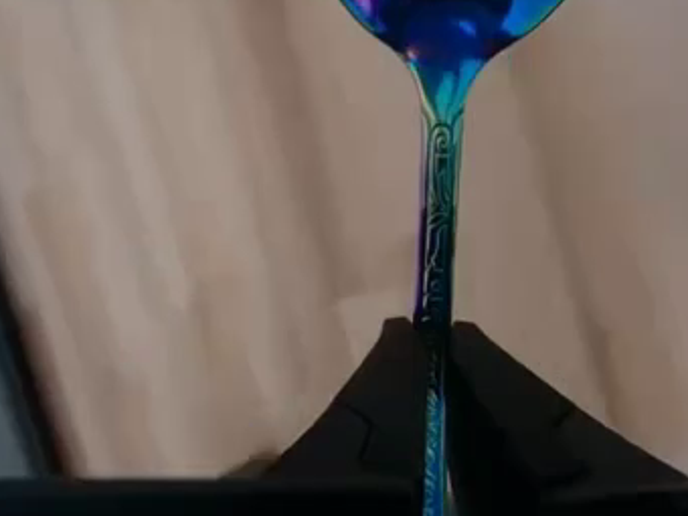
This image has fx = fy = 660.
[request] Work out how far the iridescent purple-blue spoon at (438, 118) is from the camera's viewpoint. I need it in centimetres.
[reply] 9.5 cm
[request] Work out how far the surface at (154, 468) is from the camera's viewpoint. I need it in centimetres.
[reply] 46.0 cm
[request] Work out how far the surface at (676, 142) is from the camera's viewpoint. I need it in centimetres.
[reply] 30.3 cm
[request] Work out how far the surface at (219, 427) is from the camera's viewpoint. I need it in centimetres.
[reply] 43.4 cm
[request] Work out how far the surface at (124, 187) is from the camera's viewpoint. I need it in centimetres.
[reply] 43.0 cm
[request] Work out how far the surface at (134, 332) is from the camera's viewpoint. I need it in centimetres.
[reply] 44.7 cm
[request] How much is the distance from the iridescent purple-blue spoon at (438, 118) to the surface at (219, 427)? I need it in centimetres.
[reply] 37.5 cm
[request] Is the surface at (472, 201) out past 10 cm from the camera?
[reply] Yes
